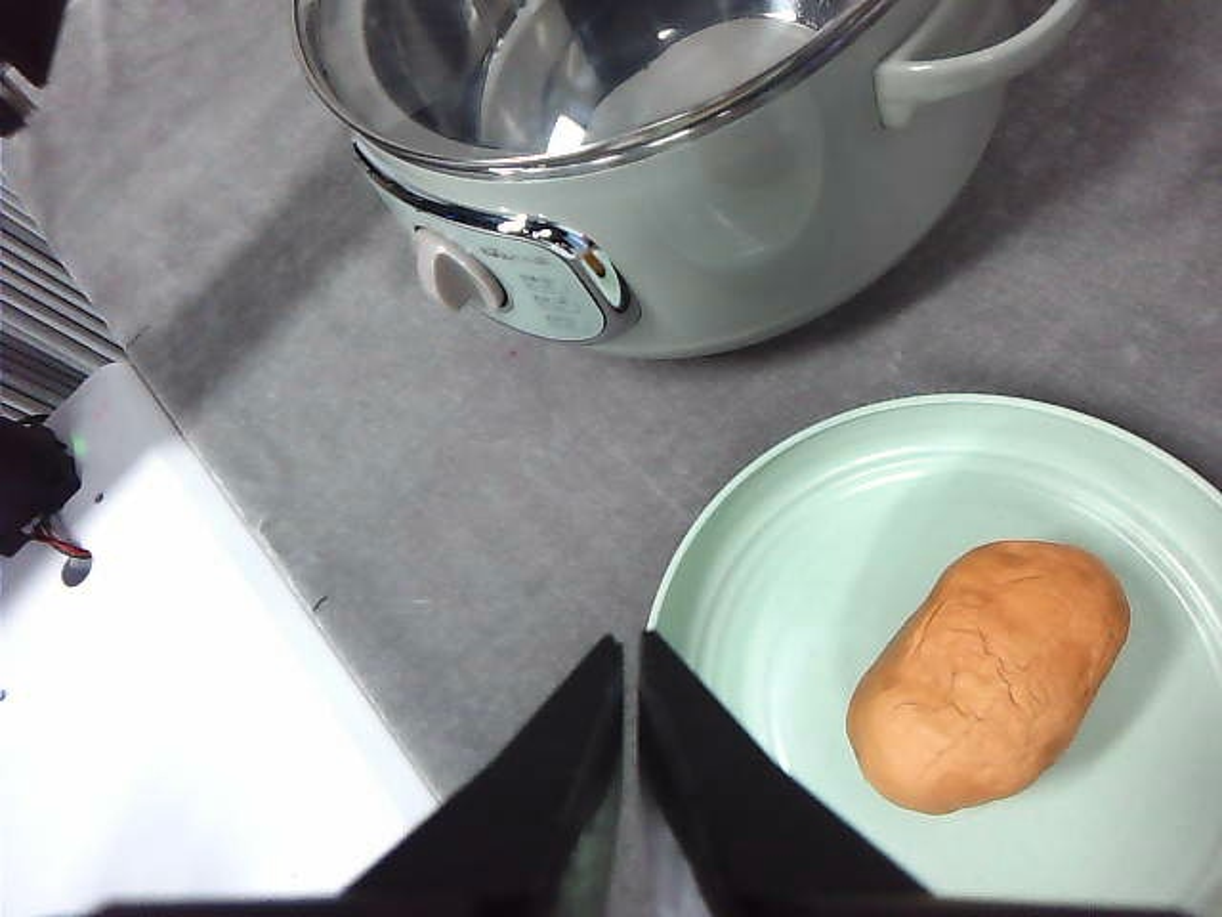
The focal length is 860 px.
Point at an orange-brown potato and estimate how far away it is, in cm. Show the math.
Position in the image: (988, 671)
Edge pixels: (894, 804), (1087, 553)
Span in pixels = √((1087 − 894)² + (804 − 553)²) = 317 px
Real span ≈ 8.9 cm
Distance from the camera = focal length × real span ÷ span in pixels = 860 × 8.9 ÷ 317 = 24.1 cm
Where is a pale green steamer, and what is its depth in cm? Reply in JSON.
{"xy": [726, 209], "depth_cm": 26.1}
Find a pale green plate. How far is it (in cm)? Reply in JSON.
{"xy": [841, 554], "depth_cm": 30.9}
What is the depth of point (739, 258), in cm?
28.1
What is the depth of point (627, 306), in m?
0.296
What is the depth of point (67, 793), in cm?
39.2
